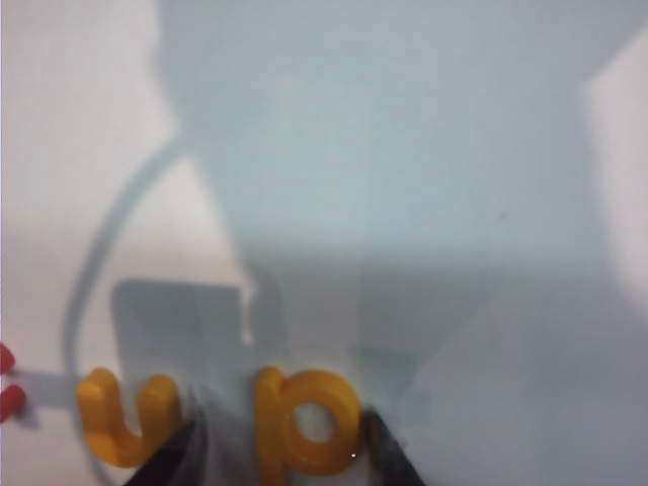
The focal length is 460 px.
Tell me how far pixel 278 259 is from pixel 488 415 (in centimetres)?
5.4

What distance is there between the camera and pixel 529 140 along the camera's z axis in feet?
0.256

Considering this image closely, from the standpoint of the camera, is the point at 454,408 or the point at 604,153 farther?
the point at 454,408

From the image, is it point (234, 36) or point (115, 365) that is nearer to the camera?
point (234, 36)

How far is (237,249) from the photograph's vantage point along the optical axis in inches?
3.62

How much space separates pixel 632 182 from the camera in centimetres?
7.8

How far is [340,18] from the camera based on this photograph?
0.076 m

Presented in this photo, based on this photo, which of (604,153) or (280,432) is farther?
(280,432)

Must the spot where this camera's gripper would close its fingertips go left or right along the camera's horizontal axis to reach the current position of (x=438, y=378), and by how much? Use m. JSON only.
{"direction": "right", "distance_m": 0.031}

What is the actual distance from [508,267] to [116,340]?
0.084 meters

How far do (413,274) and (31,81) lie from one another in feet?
0.265

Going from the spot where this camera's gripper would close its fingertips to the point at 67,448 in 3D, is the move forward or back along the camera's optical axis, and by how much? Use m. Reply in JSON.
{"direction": "forward", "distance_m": 0.021}

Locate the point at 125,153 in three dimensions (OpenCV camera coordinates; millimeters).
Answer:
(-39, -17, 89)

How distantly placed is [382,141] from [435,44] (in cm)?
1.8

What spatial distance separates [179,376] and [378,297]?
49mm

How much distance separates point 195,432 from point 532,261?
70mm

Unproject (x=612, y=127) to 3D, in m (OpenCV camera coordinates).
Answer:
(0.046, -0.019, 0.076)

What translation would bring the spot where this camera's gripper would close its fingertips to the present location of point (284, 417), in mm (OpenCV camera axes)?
(-1, 1, 3)

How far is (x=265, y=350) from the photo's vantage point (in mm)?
99

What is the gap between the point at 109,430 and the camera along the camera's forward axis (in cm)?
10.8

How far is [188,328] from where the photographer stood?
100 mm

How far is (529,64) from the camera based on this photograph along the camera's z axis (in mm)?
74

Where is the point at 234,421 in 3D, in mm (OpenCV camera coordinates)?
(-22, 41, 106)

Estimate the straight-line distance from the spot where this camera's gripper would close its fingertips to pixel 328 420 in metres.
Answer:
0.011

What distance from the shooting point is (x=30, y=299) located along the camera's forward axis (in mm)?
103
